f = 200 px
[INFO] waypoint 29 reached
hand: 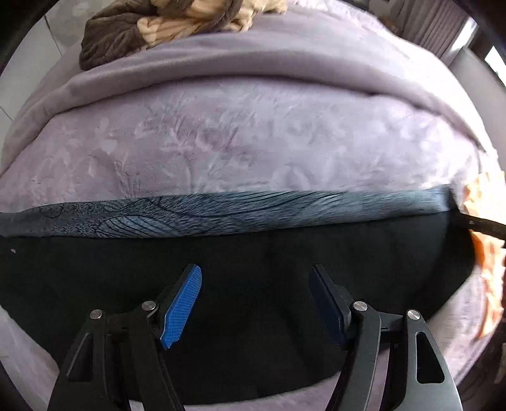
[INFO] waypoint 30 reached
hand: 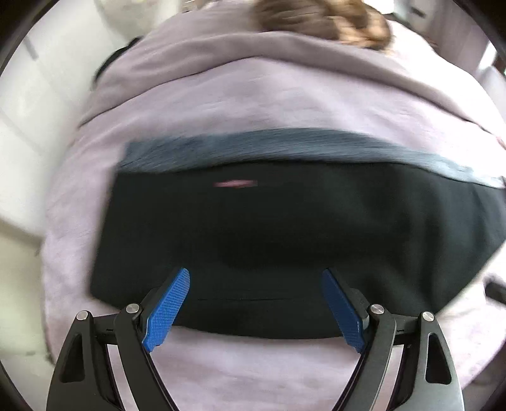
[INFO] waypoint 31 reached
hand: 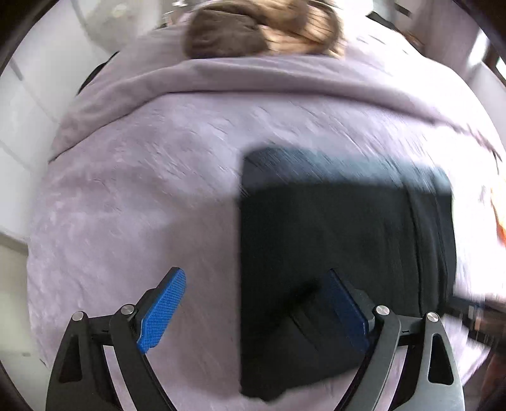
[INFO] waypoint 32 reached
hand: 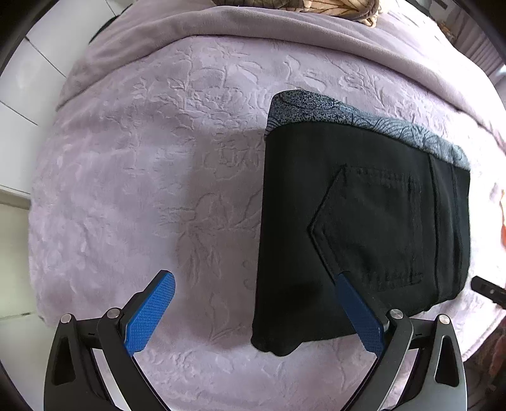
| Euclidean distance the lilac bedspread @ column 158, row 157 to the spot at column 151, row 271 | 126mm |
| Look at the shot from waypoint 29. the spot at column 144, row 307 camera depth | 73mm |
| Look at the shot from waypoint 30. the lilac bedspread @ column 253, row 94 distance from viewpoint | 243mm |
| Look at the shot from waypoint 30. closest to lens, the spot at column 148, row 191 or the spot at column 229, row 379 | the spot at column 229, row 379 |
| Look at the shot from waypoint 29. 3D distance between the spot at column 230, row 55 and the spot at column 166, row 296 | 259mm |
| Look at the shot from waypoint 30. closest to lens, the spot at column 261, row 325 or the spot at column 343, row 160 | the spot at column 261, row 325 |
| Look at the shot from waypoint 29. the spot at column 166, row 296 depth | 89mm |
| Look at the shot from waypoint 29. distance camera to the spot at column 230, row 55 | 182mm |
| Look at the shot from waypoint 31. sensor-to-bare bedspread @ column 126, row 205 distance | 206mm |
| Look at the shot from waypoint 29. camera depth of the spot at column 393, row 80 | 225mm |
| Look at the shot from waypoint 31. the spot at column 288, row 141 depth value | 199mm |
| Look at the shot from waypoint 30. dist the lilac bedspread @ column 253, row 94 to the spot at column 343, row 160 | 159mm |
